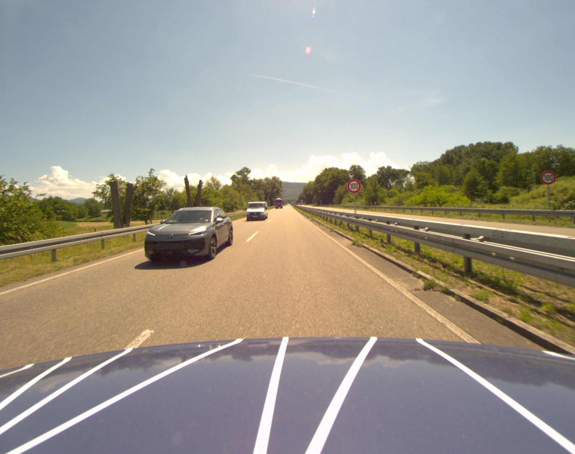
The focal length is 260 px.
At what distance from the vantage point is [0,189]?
1012cm

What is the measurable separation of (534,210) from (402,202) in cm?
2188

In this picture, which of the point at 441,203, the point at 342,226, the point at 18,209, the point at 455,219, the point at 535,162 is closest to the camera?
the point at 18,209

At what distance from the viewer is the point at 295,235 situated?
14.1 m

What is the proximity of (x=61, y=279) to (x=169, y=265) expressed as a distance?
95.2 inches

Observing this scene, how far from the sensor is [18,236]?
12.4 metres

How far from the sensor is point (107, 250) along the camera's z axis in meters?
10.2

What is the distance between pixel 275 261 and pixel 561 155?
9692cm

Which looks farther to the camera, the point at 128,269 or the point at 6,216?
the point at 6,216

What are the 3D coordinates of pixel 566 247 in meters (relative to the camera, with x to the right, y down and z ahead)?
(8.45, 0.62, 8.01)

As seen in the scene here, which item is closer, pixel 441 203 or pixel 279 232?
pixel 279 232

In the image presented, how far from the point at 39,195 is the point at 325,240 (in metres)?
14.5

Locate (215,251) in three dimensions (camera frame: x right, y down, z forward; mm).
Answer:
(-2193, 740, 7937)

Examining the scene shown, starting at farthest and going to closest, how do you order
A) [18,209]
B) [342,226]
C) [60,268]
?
[342,226] → [18,209] → [60,268]

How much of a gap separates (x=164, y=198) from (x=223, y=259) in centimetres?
3820

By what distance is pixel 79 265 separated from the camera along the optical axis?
301 inches

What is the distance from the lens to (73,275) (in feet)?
22.5

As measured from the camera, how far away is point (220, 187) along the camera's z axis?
64.4 meters

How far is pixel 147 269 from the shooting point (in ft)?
23.5

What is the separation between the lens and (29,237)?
1296cm

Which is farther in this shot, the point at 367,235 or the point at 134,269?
the point at 367,235

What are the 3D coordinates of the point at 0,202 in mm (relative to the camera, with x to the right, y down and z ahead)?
(-11062, -959, 9877)

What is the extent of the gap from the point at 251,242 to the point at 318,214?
736 inches
